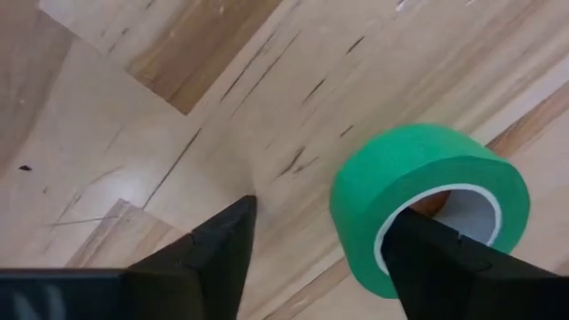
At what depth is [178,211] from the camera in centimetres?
10.2

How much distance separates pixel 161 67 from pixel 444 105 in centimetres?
8.8

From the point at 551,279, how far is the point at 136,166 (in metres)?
0.10

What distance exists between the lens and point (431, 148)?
0.08 metres

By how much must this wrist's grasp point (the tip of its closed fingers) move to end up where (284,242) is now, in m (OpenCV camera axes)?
(-0.011, 0.013, 0.007)

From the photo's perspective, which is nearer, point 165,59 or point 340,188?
point 165,59

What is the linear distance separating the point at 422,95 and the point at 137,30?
3.34 inches

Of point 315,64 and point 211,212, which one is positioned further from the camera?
point 211,212

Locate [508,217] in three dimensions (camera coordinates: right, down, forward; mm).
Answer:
(71, 17, 91)

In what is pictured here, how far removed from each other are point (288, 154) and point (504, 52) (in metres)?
0.07

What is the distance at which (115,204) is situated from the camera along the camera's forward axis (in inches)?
3.82

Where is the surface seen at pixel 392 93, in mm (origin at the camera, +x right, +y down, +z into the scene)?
(33, -22, 91)

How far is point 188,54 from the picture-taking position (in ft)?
0.25

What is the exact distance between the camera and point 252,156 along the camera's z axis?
95 mm

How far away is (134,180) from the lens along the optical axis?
93mm

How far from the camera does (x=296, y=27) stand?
0.253ft

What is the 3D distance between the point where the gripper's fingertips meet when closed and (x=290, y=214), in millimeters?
9

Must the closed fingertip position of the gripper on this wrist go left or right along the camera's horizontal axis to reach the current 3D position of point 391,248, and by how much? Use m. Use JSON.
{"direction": "right", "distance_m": 0.022}

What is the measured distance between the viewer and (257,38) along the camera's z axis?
0.08 metres

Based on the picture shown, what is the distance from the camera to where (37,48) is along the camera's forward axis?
0.07 metres

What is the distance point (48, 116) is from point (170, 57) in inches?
1.54

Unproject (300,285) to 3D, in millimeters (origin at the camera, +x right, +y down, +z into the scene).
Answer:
(7, 57, 132)

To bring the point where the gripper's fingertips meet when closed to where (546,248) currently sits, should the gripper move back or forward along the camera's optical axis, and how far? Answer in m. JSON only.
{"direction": "forward", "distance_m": 0.035}

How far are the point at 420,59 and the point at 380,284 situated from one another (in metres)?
0.07

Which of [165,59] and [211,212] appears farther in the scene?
[211,212]
